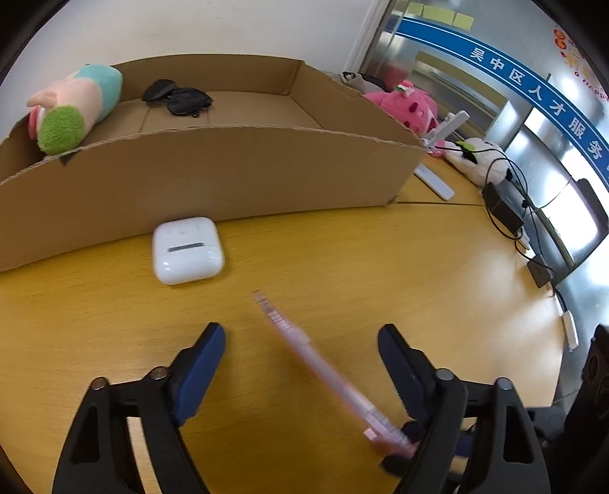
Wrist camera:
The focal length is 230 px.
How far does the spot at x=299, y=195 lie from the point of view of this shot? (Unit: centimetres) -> 16.7 cm
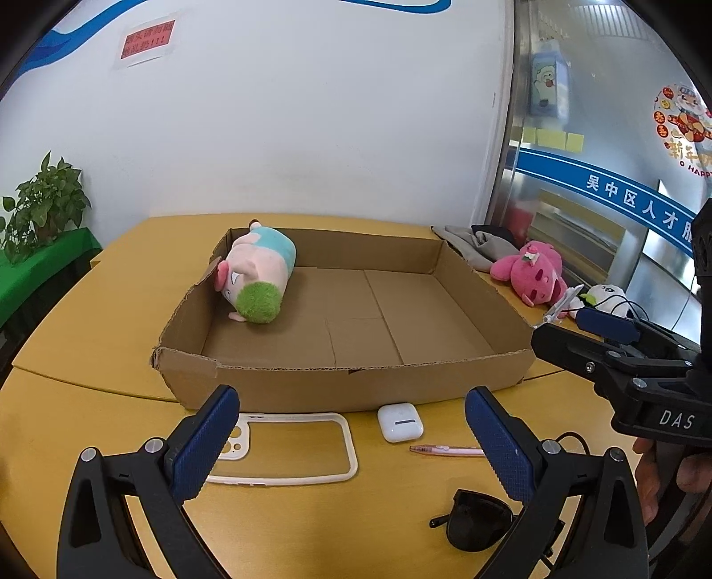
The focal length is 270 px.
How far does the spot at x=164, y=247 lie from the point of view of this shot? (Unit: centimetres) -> 56.5 cm
